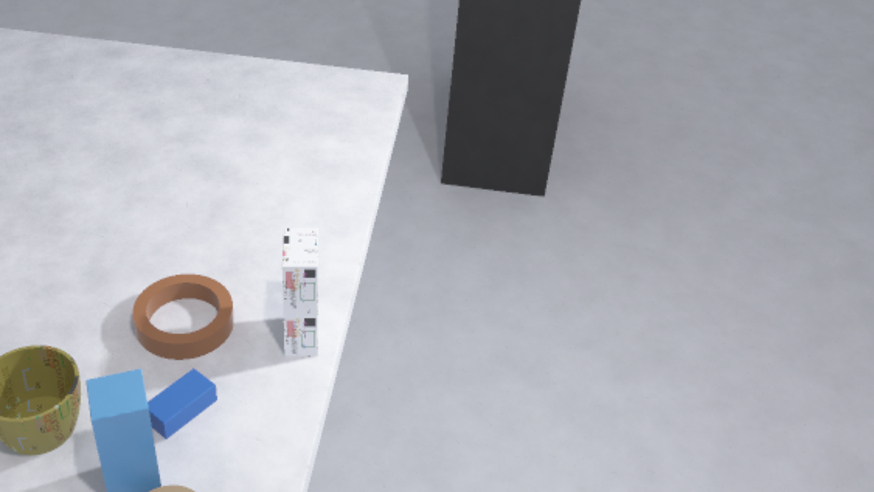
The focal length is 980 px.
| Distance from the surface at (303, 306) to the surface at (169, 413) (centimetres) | 16.3 cm |
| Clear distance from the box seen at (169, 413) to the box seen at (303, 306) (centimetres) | 8.7 cm |
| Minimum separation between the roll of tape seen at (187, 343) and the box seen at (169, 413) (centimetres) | 3.5 cm |
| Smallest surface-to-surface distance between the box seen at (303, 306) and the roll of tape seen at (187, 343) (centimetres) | 5.6 cm |
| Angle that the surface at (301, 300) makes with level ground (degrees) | 90 deg |
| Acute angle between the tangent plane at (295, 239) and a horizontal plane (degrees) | 0 deg |
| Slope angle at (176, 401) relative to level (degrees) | 1 deg |
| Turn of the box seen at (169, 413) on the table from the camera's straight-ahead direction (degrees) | 34 deg |
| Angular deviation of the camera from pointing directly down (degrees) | 49 deg |
